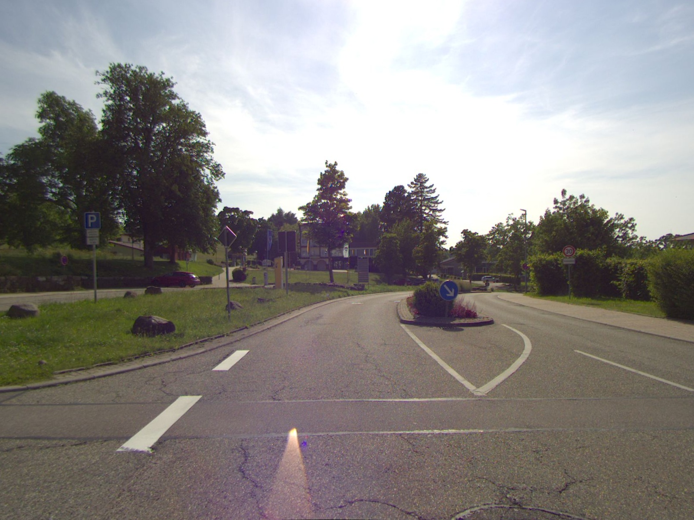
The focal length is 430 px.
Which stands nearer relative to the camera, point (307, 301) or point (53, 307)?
point (53, 307)

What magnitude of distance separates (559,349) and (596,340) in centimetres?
174

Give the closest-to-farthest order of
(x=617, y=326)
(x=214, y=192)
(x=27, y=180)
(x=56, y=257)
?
(x=617, y=326) → (x=56, y=257) → (x=214, y=192) → (x=27, y=180)

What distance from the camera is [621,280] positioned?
84.0 feet

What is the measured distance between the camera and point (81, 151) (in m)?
38.7

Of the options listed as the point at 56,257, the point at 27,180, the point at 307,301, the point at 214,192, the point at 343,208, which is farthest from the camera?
the point at 27,180

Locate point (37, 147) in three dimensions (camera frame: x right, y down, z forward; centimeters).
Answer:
(-4246, -1488, 5729)

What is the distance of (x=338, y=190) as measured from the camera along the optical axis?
121 ft

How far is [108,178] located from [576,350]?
132ft

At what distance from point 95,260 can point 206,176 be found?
14.9 m

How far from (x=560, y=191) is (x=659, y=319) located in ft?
90.6

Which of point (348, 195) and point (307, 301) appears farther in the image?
point (348, 195)

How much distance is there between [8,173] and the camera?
56.8 meters

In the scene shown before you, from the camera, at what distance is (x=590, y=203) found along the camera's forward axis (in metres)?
38.2

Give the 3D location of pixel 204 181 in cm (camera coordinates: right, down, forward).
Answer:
(-1618, -851, 4774)

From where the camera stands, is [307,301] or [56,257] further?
[56,257]

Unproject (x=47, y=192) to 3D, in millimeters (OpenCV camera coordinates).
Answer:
(-43025, -9263, 59995)

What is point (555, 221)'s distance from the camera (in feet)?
119

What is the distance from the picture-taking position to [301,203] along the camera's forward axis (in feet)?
114

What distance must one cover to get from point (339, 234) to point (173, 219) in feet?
66.1

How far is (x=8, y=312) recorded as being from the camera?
8.80 metres

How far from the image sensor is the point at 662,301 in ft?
47.3

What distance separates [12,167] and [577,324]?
228 feet
